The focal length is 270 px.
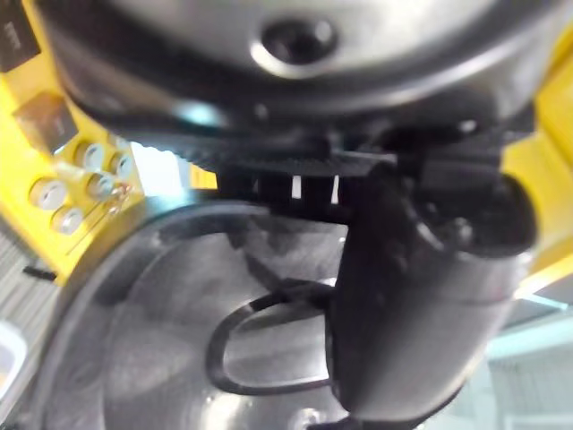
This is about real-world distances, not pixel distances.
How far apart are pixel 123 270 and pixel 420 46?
0.08 metres

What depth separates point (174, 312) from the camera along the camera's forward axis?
0.273 feet

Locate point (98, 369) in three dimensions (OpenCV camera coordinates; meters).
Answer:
(-0.056, 0.039, 0.075)

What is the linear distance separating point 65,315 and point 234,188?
51mm

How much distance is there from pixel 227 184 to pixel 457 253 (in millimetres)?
56

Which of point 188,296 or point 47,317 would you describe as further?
point 47,317

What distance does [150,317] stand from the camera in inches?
3.19

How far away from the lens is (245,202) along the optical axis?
0.234ft

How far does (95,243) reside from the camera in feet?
0.24

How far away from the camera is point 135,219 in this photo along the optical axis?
2.66 inches

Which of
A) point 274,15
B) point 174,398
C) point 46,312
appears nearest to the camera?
point 274,15

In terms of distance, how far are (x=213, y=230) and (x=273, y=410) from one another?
0.08 m

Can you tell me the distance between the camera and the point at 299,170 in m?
0.06

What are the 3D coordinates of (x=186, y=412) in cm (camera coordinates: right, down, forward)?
(-4.0, 6.5, 9.6)

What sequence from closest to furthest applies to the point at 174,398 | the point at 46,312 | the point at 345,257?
the point at 345,257, the point at 174,398, the point at 46,312

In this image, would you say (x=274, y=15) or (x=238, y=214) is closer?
(x=274, y=15)

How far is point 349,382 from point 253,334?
0.04m

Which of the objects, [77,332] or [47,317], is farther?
[47,317]

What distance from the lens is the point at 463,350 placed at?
0.05m

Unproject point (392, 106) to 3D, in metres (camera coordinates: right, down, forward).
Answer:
(0.016, -0.021, 0.044)

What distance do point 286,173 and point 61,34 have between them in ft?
0.15

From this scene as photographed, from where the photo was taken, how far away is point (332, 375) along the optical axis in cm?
7.3

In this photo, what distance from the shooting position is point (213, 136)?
52mm
